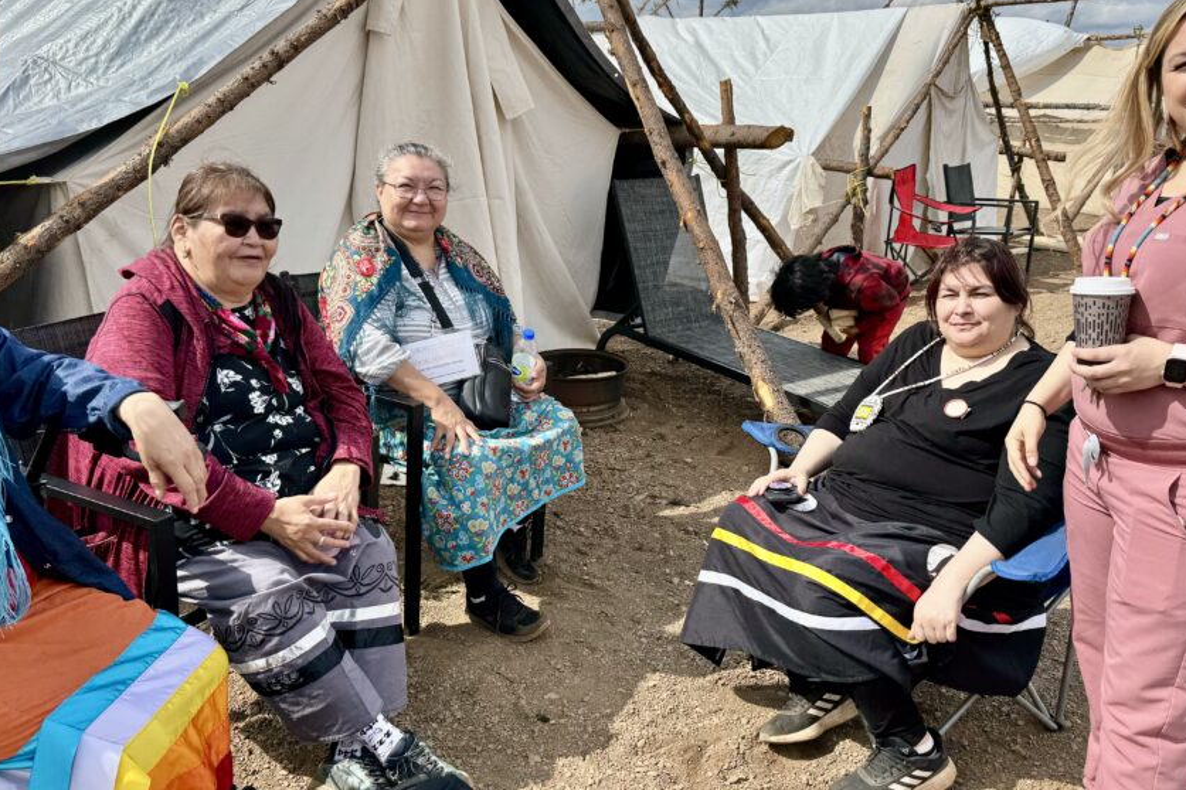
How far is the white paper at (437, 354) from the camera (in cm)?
301.0
